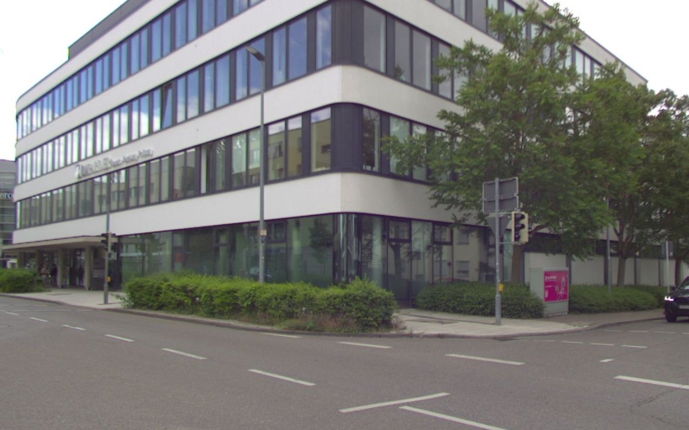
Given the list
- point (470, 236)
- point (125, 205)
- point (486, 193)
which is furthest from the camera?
point (125, 205)

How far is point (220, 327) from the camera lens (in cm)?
1554

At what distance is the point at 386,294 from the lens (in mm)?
14312

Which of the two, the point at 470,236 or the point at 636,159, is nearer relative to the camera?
the point at 636,159

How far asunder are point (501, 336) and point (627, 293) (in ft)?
44.3

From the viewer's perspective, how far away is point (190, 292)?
18765mm

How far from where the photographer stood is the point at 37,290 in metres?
34.9

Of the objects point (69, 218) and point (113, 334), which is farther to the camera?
point (69, 218)

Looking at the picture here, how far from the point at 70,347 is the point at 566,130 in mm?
16209

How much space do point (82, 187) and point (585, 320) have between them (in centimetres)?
3380

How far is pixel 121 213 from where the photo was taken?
32.6m

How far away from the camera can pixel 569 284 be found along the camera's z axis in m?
19.2

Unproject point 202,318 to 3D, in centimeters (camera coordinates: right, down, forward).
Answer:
(-438, 314, 1742)

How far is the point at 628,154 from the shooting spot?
18.3 m

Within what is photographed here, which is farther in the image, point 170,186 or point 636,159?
point 170,186

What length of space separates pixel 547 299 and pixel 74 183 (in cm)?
3271

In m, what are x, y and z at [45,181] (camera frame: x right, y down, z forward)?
(-22.04, -2.35, 43.35)

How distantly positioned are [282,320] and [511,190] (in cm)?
747

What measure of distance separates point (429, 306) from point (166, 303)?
9.35 metres

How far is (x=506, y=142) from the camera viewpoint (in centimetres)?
1800

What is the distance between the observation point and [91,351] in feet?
32.8

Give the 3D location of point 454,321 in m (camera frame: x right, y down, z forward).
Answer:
(3.27, 3.09, 15.92)

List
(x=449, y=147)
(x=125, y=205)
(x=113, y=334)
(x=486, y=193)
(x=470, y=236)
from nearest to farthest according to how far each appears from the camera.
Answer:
(x=113, y=334) < (x=486, y=193) < (x=449, y=147) < (x=470, y=236) < (x=125, y=205)
